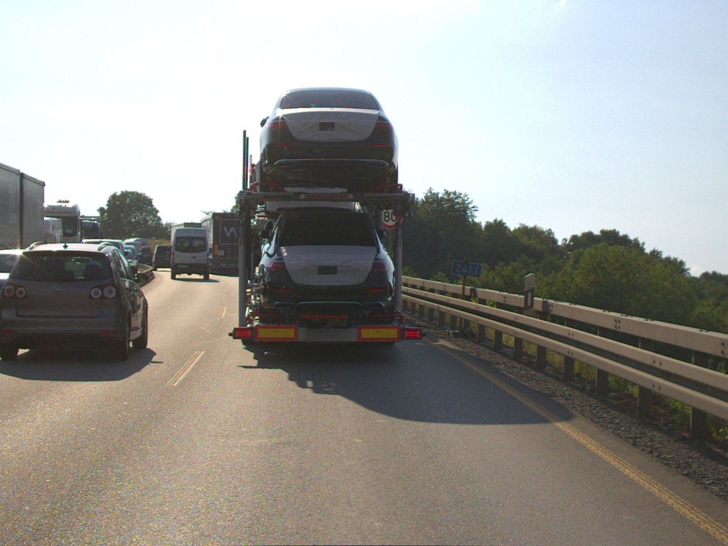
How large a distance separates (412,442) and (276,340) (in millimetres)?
8004

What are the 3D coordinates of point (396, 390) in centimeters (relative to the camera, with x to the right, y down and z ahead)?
(34, 126, 1686)

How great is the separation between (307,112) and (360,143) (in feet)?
2.61

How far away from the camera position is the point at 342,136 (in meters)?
20.2

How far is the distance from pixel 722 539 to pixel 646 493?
150 centimetres

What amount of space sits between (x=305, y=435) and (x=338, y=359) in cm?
828

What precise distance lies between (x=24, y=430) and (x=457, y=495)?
15.8 feet

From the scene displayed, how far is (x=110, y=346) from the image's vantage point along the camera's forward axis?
2023cm

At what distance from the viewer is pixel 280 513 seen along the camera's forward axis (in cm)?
904

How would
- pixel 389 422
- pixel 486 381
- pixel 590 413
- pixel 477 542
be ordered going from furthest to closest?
pixel 486 381
pixel 590 413
pixel 389 422
pixel 477 542

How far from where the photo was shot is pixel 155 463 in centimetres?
1107

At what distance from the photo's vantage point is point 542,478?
416 inches

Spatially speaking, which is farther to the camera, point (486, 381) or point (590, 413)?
point (486, 381)

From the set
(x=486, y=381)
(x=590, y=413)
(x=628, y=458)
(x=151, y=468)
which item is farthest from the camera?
(x=486, y=381)

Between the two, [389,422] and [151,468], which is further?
[389,422]

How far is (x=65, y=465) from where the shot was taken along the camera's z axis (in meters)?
10.8

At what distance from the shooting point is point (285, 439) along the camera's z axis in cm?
1267

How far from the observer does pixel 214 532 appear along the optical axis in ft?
27.7

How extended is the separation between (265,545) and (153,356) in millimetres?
13684

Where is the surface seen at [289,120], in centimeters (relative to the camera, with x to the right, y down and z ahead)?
(-97, -197, 2023)

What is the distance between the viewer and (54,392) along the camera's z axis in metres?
16.2

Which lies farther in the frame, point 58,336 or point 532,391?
point 58,336

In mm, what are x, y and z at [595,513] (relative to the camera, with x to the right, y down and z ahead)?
(1352, 1394, 9129)
